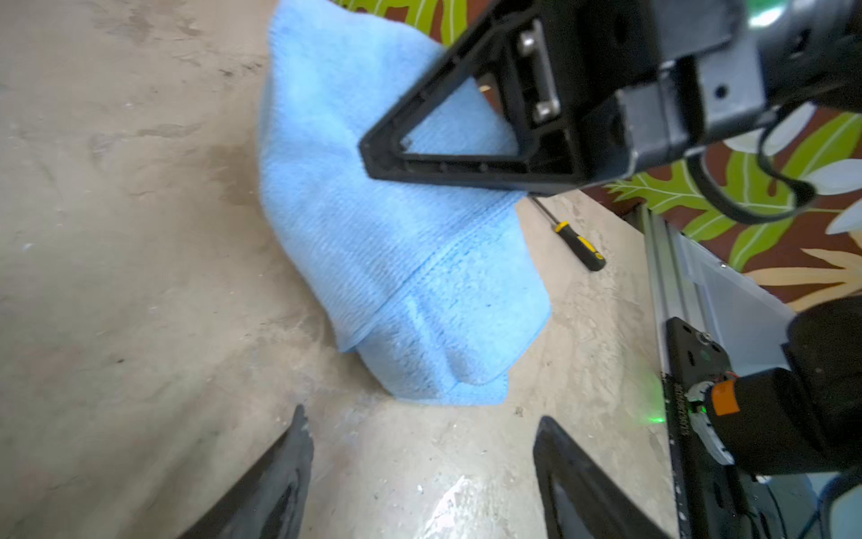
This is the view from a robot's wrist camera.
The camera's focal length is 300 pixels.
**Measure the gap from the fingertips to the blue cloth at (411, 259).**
The Euclidean distance from the gripper fingertips to the blue cloth is 5.6 cm.

